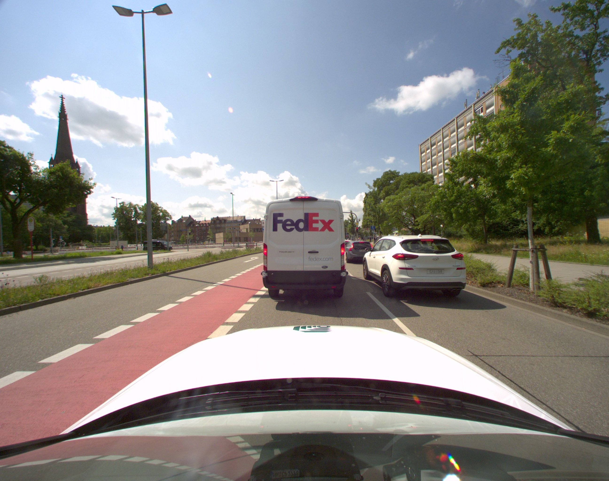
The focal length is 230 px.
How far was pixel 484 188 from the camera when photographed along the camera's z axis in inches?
251

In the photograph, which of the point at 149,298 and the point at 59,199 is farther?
the point at 59,199

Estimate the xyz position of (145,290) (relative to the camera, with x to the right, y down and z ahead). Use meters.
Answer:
(-5.11, 1.58, 7.13)

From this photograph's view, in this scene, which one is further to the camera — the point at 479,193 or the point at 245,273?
the point at 245,273

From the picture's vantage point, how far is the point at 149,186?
10905 millimetres

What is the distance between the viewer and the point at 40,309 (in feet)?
17.0

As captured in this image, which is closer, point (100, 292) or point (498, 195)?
point (498, 195)

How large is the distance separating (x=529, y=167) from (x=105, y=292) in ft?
39.6

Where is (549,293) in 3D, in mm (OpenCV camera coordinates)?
(5059, 1134, 4784)

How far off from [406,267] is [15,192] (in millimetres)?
35289

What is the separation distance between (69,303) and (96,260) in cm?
2006

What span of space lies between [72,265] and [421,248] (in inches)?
962

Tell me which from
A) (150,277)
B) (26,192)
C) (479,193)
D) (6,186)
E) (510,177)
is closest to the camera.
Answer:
(510,177)

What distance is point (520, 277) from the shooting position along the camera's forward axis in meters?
6.75

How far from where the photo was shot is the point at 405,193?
104 feet

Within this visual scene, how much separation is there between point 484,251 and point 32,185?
128ft

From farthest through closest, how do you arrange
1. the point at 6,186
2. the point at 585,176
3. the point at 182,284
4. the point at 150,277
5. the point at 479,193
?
the point at 6,186 → the point at 585,176 → the point at 150,277 → the point at 182,284 → the point at 479,193

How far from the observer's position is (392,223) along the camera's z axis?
116 ft

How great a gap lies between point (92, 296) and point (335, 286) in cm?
673

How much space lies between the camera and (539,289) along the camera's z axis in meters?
4.93

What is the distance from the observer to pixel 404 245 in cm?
565

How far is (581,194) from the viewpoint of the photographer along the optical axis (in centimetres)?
1235

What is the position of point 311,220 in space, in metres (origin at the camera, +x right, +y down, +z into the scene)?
(0.06, -0.42, 5.37)
